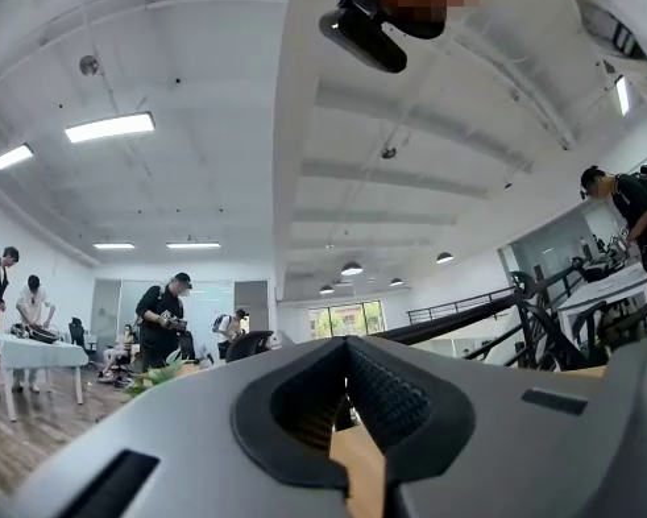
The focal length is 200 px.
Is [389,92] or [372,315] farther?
[372,315]

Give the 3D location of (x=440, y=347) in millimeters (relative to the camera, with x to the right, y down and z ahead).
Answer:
(4522, 3583, 6768)

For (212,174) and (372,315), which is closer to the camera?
(212,174)

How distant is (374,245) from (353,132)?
14.085ft

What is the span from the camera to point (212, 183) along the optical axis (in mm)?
3527

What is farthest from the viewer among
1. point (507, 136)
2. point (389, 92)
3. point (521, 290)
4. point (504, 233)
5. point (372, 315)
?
point (372, 315)

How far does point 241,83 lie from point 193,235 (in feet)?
15.053

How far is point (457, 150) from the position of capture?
3133 mm

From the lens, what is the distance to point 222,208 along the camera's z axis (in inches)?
171.15

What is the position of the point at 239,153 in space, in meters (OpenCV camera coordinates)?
(-1.428, -1.713, 2.940)

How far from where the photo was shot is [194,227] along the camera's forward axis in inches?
192.40

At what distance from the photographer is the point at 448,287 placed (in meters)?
6.464

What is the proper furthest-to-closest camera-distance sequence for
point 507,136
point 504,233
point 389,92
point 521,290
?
point 504,233 > point 507,136 > point 389,92 > point 521,290

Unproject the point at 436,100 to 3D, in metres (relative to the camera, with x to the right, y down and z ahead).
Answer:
(1.615, -2.311, 2.108)

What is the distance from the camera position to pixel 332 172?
11.855 ft

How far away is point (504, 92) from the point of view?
1.675 m

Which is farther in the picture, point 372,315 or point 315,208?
point 372,315

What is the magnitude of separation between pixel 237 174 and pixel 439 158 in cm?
401.6

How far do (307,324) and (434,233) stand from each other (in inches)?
234.39

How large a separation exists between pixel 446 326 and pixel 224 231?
5676mm

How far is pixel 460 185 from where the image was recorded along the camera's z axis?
4.249 meters

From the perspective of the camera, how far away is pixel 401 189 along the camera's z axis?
4276 millimetres

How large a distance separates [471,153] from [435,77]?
217.7cm
